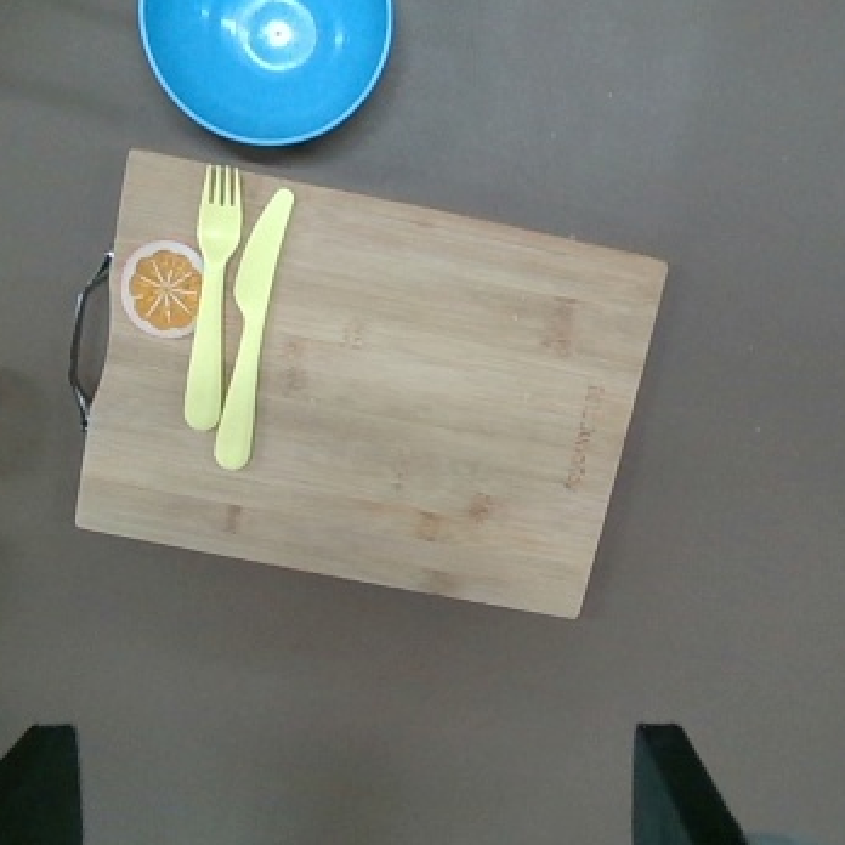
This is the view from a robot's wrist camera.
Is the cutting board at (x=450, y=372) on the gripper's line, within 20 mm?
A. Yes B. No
B

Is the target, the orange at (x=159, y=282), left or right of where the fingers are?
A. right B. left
B

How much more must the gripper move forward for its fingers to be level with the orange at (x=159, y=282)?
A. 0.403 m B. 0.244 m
A

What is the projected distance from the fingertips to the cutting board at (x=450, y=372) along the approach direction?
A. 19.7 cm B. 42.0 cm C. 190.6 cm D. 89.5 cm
B

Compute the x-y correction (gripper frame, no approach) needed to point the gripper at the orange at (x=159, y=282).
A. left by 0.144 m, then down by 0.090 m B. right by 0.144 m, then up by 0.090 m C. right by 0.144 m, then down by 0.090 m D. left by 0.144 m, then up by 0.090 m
D

